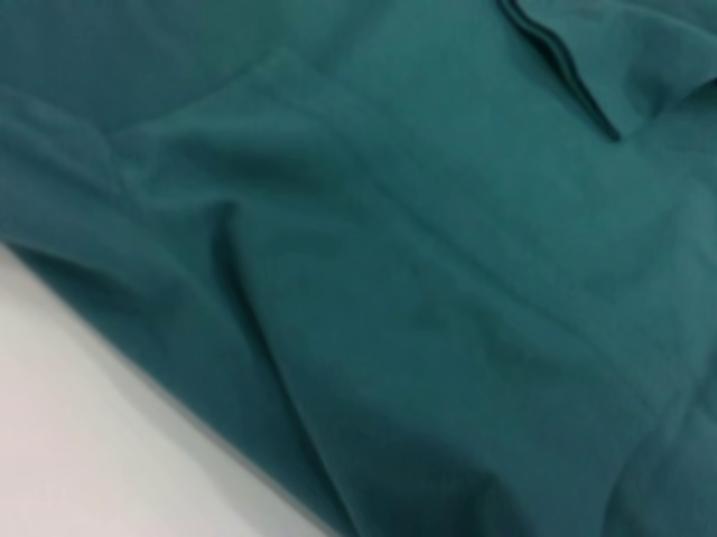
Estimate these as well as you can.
viewer distance to point (x=30, y=510) - 17.8 centimeters
est. distance point (x=100, y=442) to point (x=104, y=436) - 0.2 centimeters
point (x=92, y=488) ↔ point (x=156, y=497) distance - 1.7 centimeters
point (x=100, y=442) depth from viewpoint - 19.0 centimeters
point (x=104, y=436) camera depth - 19.1 centimeters
